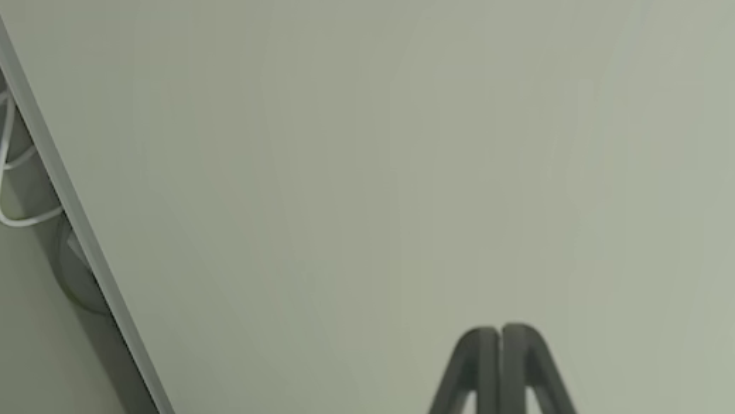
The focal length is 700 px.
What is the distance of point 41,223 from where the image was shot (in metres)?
0.84

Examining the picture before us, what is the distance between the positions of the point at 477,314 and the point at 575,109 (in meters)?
0.25

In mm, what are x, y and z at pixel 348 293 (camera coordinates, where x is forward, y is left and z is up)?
(769, 18, -94)

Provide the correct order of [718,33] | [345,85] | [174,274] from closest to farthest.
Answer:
[718,33]
[345,85]
[174,274]

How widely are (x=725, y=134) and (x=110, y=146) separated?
1.944 feet

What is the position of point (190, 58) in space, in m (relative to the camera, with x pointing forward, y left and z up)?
(0.684, 0.152, 0.131)

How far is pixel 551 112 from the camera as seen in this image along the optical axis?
63.5 cm

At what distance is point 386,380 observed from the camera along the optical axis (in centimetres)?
81.7

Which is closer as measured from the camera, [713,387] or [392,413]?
[713,387]

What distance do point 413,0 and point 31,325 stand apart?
20.81 inches

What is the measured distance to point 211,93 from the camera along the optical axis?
27.33 inches

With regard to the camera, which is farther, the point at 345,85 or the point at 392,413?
the point at 392,413

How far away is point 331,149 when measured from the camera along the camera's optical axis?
69.7cm

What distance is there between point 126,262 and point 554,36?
508 mm

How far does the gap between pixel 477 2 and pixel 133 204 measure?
40.3cm

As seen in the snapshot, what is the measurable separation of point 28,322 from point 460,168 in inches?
19.11

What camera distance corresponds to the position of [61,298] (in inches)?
33.55

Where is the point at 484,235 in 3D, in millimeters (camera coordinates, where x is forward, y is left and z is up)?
(705, -121, -28)

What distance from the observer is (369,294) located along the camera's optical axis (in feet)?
2.51

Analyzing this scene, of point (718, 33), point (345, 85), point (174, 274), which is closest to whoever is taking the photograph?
point (718, 33)

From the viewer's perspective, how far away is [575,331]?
2.418 feet

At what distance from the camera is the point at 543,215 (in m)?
0.68
